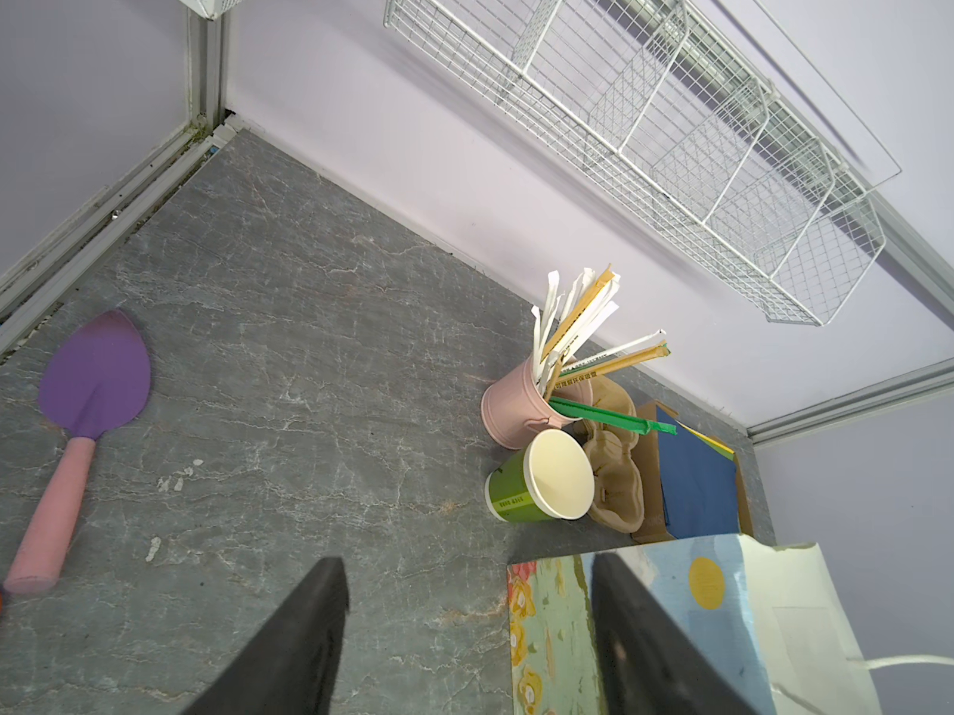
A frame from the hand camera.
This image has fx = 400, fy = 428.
If a visual-servo error is the purple trowel at (86, 421)'s pixel position minus the green cup at (539, 478)'s, does the x part of that error point right or left? Answer in JSON. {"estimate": "left"}
Pushing the purple trowel at (86, 421) rightward: does that bring it nearer the image centre? Answer in JSON. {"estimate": "yes"}
Would you agree or disagree with calling it a mistake to say the green cup at (539, 478) is left of the gripper from the camera's view? Answer in JSON. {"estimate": "agree"}
